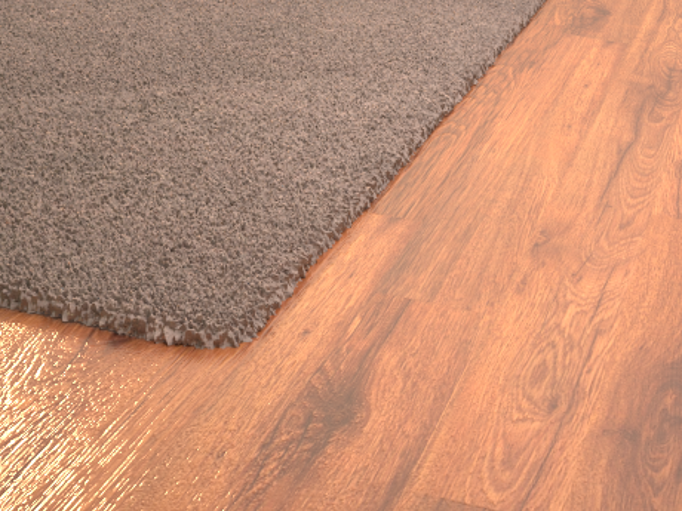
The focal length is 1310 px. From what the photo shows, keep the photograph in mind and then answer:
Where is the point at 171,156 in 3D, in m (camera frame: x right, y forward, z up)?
(-0.20, 1.59, 0.12)

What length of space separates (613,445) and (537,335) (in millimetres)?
202

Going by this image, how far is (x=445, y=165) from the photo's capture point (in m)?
1.71

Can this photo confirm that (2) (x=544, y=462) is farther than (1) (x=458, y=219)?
No

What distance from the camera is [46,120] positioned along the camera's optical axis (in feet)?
5.52

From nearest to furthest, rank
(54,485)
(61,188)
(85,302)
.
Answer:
(54,485)
(85,302)
(61,188)

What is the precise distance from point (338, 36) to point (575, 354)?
1.05 m

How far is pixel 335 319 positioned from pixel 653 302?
346mm

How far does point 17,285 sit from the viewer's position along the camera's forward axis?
1.26m

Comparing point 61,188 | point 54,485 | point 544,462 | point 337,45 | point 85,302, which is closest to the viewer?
point 54,485

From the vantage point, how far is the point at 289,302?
1.30m

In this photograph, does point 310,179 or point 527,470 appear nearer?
point 527,470

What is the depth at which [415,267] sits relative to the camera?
1.40 meters

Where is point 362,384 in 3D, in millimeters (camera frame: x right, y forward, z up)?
(19, 1163, -115)

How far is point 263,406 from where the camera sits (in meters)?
1.12

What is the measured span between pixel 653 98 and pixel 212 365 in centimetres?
113

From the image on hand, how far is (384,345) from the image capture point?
4.05 feet

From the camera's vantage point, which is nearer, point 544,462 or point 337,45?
point 544,462

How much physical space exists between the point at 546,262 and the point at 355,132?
1.29ft

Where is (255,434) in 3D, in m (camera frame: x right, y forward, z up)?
(-0.07, 1.07, -0.15)

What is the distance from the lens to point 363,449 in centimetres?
106

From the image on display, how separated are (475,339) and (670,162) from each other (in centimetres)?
66

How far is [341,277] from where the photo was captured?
4.48ft
